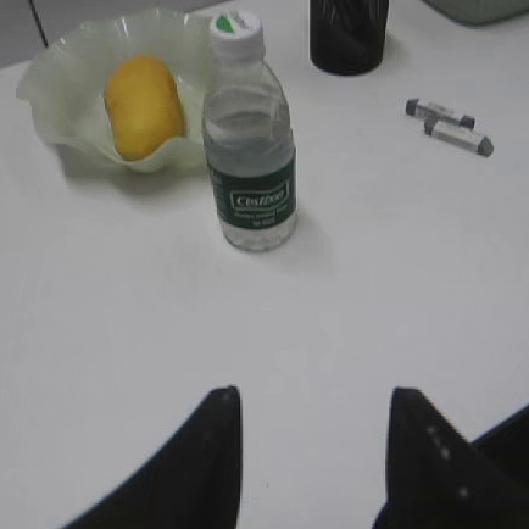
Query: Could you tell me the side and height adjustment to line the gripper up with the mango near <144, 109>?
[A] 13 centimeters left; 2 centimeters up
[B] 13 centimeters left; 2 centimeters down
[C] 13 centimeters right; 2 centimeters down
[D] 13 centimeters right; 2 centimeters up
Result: A
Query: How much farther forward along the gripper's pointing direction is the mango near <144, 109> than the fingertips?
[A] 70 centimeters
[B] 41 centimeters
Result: B
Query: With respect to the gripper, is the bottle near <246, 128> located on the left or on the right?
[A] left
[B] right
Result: A
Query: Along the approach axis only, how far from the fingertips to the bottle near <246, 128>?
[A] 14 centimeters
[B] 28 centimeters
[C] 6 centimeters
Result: B
